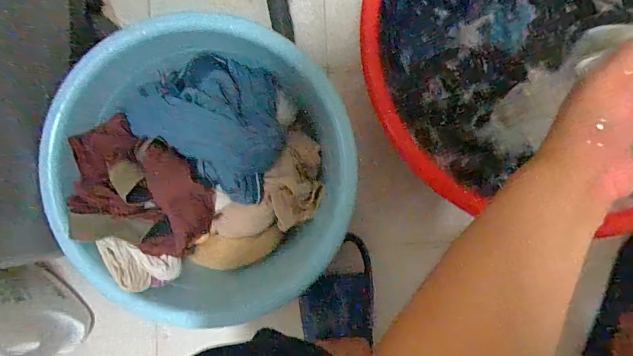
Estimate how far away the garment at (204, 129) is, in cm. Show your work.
Endpoints: (127, 103), (262, 197)
Physical span ~ 20.9 cm
Span in pixels = sqrt((262 - 127)**2 + (197 - 103)**2) = 165 px
Focal length ~ 390 px
Distance from the camera = focal length * physical span / span in pixels = 390 * 20.9 / 165 = 49.4 cm
